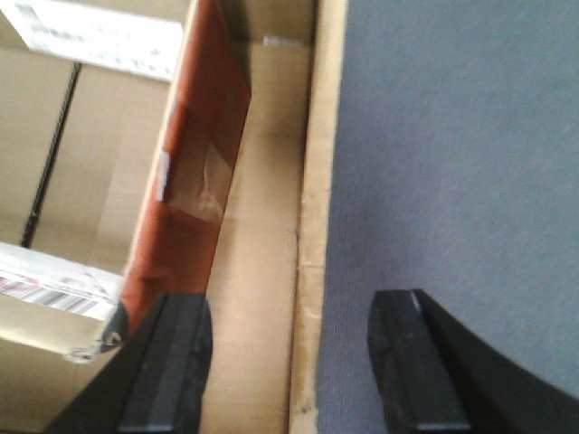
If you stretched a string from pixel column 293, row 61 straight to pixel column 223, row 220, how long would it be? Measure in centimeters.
Approx. 12.6cm
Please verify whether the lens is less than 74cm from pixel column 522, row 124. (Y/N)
Y
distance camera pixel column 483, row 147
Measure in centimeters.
Approx. 31.8cm
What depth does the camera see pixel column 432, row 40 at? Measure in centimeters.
Approx. 33.9cm
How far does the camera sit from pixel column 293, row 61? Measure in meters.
Approx. 0.323m
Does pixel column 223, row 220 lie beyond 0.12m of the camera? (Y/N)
Y
